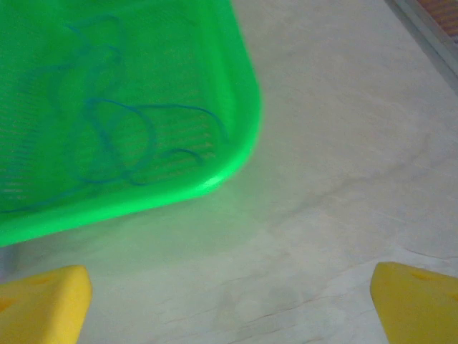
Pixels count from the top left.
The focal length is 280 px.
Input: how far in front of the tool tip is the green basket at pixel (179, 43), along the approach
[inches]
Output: 12.4
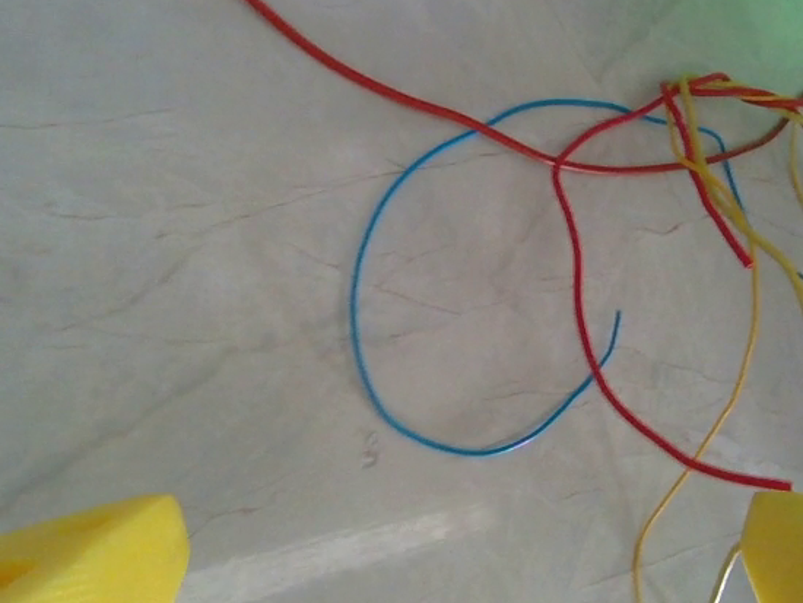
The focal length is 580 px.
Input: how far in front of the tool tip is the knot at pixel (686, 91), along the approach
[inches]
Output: 7.0
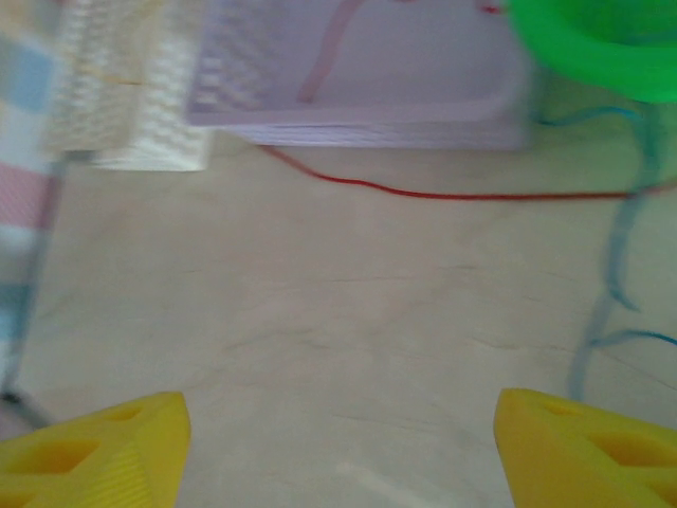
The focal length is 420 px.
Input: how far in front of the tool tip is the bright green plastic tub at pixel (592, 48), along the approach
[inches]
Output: 4.4
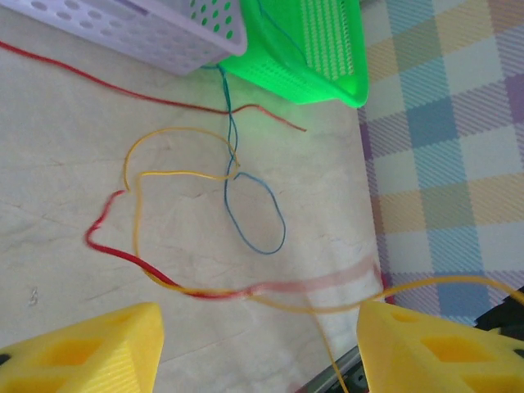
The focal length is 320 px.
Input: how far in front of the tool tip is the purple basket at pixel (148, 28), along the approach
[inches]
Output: 8.0
